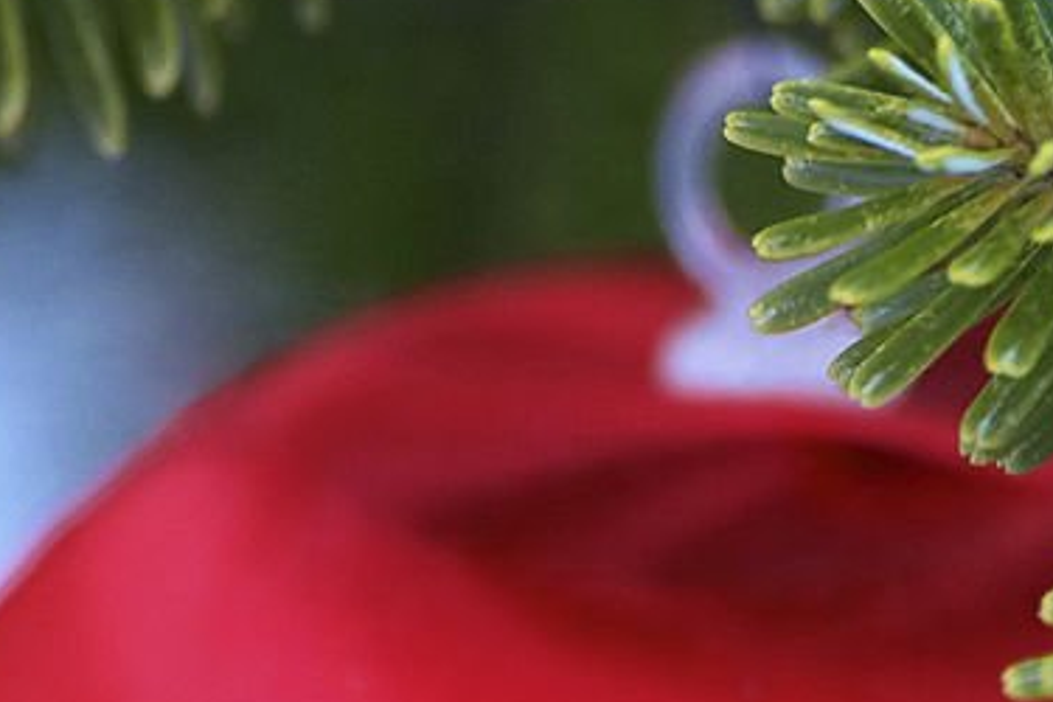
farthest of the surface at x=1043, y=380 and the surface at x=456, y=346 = surface at x=456, y=346
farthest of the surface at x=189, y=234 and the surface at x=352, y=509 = surface at x=189, y=234
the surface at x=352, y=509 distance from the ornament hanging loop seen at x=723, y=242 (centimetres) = 2.4
